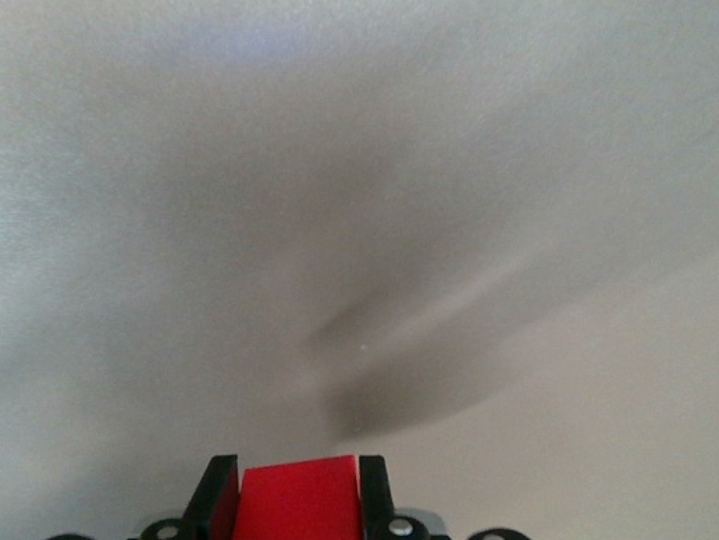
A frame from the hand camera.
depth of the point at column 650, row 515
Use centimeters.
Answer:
24.3 cm.
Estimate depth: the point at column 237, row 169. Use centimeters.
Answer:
15.9 cm.
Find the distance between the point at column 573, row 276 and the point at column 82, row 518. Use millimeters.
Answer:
213 mm.
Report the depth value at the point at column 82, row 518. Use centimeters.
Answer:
21.2 cm.
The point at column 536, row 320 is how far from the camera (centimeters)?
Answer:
19.2 cm.
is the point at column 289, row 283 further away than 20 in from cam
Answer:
No.
